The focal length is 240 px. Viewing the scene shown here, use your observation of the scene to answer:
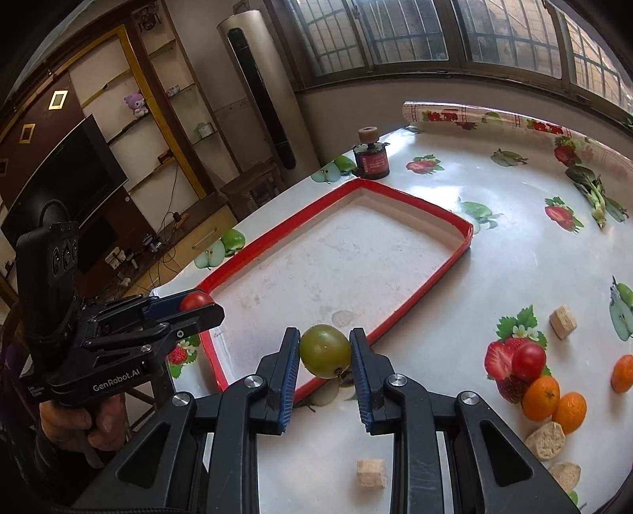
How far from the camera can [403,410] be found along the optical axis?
62 millimetres

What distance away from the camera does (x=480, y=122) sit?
357 mm

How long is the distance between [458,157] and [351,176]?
22.3 centimetres

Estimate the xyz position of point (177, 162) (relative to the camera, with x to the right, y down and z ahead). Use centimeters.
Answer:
(-118.0, -89.7, 158.1)

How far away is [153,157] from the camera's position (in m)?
1.44

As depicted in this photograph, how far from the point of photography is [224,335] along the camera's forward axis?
262mm

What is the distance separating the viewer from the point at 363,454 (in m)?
0.14

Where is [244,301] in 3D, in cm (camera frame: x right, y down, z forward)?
(-9.6, 3.6, 28.8)

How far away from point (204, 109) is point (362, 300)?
6.798ft

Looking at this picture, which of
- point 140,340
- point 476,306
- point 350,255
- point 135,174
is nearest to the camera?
point 140,340

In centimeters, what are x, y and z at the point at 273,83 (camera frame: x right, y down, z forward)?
(-37.4, -142.7, 140.5)

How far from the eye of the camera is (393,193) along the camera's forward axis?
312 millimetres

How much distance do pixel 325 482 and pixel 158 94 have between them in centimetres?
219.9

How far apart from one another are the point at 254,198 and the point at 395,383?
1713 millimetres

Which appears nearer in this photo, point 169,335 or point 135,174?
point 169,335

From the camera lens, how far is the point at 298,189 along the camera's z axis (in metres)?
0.42

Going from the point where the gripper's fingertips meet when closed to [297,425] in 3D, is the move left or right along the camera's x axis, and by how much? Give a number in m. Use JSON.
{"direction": "left", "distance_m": 0.022}

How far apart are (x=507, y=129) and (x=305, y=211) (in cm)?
50.1

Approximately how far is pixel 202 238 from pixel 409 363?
1781 millimetres

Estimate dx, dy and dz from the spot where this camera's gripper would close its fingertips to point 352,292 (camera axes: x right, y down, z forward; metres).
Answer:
(0.030, -0.016, 0.122)

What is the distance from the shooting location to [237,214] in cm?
169.1

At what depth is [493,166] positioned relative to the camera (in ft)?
1.11

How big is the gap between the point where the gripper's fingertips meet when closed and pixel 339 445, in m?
0.10

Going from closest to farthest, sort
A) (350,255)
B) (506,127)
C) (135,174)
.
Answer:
(350,255), (506,127), (135,174)

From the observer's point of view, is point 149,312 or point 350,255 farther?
point 350,255

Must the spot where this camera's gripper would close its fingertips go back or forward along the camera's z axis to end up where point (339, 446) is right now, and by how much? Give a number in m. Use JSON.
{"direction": "forward", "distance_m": 0.026}

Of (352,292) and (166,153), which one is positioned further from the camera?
(166,153)
